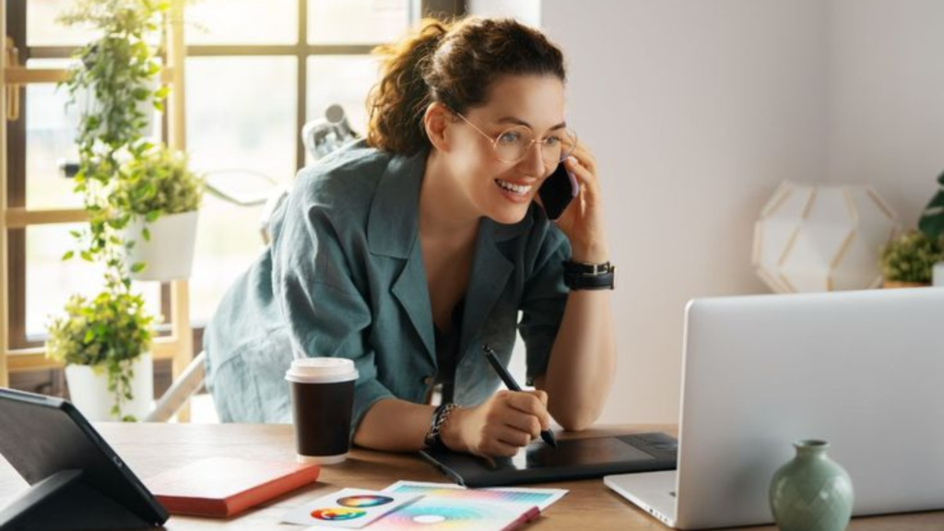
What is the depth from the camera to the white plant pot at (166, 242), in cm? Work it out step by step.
Opposite edges: (124, 235), (196, 235)
Physical size across the line of sight ≈ 17.5 cm
Size in the image = 196 − 124 = 72 px
Focal length ≈ 1400 px
Depth = focal length × physical size / size in the image = 1400 × 17.5 / 72 = 340.3 cm
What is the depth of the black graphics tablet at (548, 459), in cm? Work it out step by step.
Opposite edges: (433, 465), (677, 444)
Physical size across the line of sight ≈ 30.9 cm
Size in the image = √((677 − 433)² + (465 − 444)²) = 245 px
Depth = focal length × physical size / size in the image = 1400 × 30.9 / 245 = 176.6 cm
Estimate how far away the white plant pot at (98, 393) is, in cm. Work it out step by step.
Opposite edges: (67, 387), (153, 387)
Physical size across the line of sight ≈ 21.0 cm
Size in the image = 153 − 67 = 86 px
Depth = focal length × physical size / size in the image = 1400 × 21.0 / 86 = 341.9 cm
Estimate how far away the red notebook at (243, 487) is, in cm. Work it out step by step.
Opposite edges: (144, 480), (316, 480)
Physical size across the line of sight ≈ 19.8 cm
Size in the image = 316 − 144 = 172 px
Depth = focal length × physical size / size in the image = 1400 × 19.8 / 172 = 161.2 cm
